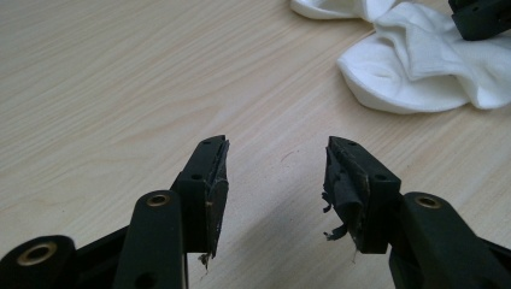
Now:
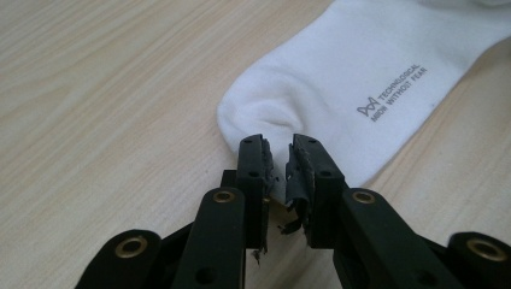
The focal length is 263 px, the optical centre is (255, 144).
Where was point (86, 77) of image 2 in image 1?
[232, 100]
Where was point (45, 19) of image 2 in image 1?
[193, 50]
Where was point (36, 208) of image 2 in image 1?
hidden
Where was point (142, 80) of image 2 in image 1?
[283, 107]
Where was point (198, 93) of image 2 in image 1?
[336, 125]
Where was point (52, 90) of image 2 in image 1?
[203, 108]
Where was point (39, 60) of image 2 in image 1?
[191, 82]
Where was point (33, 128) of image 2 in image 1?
[190, 138]
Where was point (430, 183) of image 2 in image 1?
out of view
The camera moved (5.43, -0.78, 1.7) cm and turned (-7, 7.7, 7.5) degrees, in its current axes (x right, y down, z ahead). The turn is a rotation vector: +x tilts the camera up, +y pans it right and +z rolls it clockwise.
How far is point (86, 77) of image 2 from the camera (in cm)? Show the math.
Same point in image 1: (232, 100)
Lens distortion: small
Without the rotation = (232, 100) rotated by (7, -7.7, -7.5) degrees = (187, 71)
Parallax in x = 187 - 86 = 101 px
Pixels from centre = 187 - 255 = -68 px
Depth = (focal length * move right - pixels from centre * move ahead) / parallax = (263 * 5.43 - (-68) * 1.7) / 101 = (1428.09 - (-115.6)) / 101 = 1543.69 / 101 = 15.3 cm
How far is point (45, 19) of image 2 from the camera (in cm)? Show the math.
Same point in image 1: (193, 50)
Lens distortion: small
Without the rotation = (193, 50) rotated by (7, -7.7, -7.5) degrees = (134, 19)
Parallax in x = 134 - 45 = 89 px
Pixels from centre = 134 - 255 = -121 px
Depth = (focal length * move right - pixels from centre * move ahead) / parallax = (263 * 5.43 - (-121) * 1.7) / 89 = (1428.09 - (-205.7)) / 89 = 1633.79 / 89 = 18.4 cm
